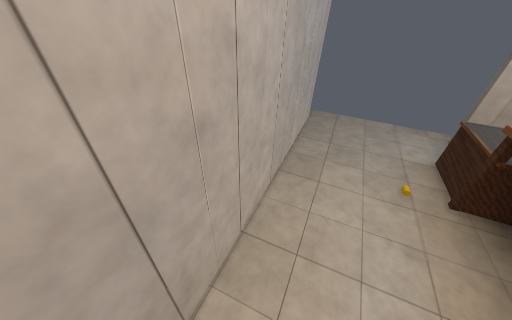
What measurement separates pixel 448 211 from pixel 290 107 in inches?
62.95

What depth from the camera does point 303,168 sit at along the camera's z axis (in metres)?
2.093

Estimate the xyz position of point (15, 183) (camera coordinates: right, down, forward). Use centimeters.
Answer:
(-37.2, 3.6, 31.0)

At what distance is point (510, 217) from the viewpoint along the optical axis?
1.547 m

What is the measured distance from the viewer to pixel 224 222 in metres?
1.134

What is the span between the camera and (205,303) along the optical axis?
1101 millimetres

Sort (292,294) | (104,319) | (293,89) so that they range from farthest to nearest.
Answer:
(293,89), (292,294), (104,319)

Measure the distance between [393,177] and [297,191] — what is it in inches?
40.70

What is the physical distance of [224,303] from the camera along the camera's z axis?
1104 millimetres

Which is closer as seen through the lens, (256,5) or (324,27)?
(256,5)

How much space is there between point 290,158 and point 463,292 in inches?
61.55

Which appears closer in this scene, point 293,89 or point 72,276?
point 72,276

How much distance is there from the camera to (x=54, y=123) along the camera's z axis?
0.333 meters

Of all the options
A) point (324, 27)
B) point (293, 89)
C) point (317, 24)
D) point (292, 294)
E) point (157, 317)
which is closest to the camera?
point (157, 317)

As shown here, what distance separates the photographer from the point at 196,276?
98.8cm

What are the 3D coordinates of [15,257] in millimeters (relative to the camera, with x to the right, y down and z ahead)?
(-400, 162, 334)

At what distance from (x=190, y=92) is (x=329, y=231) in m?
1.371

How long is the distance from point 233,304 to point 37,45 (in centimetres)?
127.1

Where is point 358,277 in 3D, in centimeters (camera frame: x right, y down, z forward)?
(63.1, 72.4, 123.5)

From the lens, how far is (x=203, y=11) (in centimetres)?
56.8

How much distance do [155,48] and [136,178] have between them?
0.317m

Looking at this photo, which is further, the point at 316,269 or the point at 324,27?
the point at 324,27

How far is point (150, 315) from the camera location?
0.724 metres
